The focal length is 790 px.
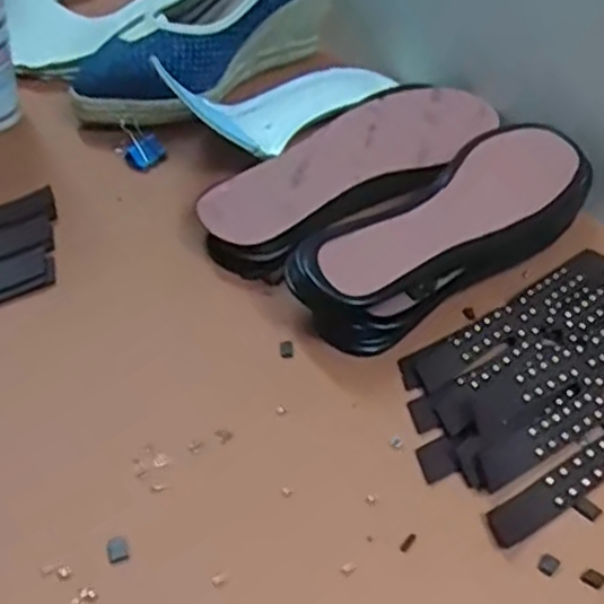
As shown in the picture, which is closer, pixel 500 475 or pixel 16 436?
pixel 500 475

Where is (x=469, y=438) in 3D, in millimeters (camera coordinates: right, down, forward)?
(84, 69, 397)

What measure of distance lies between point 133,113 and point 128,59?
0.121 ft

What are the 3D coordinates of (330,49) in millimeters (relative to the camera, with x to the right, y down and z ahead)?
(22, -198, 611)

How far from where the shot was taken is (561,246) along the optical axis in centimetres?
49.8

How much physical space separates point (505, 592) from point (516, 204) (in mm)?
214

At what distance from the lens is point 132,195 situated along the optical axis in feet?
1.645

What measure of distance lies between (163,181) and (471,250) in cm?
20.2

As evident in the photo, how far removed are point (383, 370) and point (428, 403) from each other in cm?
3.1

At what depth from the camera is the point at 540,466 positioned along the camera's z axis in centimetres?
39.2

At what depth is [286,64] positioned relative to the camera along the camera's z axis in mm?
594

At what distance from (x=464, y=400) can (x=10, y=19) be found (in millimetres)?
344

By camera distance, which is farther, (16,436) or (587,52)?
(587,52)

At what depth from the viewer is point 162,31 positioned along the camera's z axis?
0.507 m

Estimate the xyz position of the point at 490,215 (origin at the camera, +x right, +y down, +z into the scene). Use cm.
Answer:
(10.8, -5.0, 44.6)

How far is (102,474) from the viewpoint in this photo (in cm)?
49.0

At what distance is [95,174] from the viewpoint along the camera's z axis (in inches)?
19.98

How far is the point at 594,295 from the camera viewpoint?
47.2cm

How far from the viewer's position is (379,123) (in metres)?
0.530

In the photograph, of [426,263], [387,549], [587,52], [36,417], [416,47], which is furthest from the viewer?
[416,47]

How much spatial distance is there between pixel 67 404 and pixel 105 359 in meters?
0.034

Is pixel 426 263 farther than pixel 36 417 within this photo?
No

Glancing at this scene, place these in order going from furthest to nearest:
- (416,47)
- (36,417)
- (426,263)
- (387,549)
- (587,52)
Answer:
1. (416,47)
2. (587,52)
3. (36,417)
4. (426,263)
5. (387,549)
